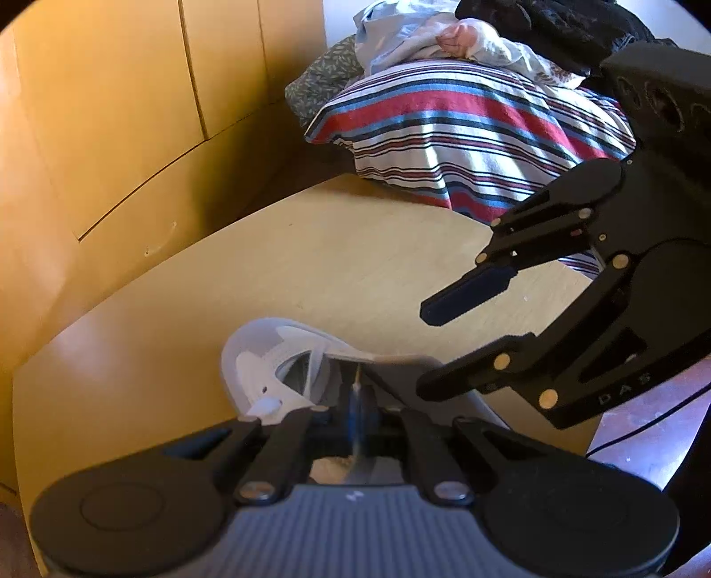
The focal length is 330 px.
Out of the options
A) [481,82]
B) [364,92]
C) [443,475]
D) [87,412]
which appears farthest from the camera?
[364,92]

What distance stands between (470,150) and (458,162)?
2.5cm

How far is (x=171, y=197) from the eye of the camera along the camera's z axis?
590mm

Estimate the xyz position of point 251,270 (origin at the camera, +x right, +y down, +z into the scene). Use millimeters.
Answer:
(-126, -53, 387)

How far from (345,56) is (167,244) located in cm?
65.7

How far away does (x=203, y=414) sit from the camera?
0.823 feet

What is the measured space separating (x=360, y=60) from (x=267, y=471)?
0.77m

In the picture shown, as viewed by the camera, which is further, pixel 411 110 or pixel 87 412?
pixel 411 110

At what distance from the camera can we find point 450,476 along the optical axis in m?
0.06

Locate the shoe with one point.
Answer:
[253, 364]

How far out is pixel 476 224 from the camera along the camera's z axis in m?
0.43

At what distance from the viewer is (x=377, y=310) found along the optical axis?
1.077ft

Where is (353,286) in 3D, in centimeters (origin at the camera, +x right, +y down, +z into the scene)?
(-0.3, -2.9, 35.5)

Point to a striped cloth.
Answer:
(444, 133)

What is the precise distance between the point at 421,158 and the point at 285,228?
216mm

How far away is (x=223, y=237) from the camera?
1.464ft

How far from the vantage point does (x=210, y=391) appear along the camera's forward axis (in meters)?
0.27

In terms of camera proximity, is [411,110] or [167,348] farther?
[411,110]

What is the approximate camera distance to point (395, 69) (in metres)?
0.39
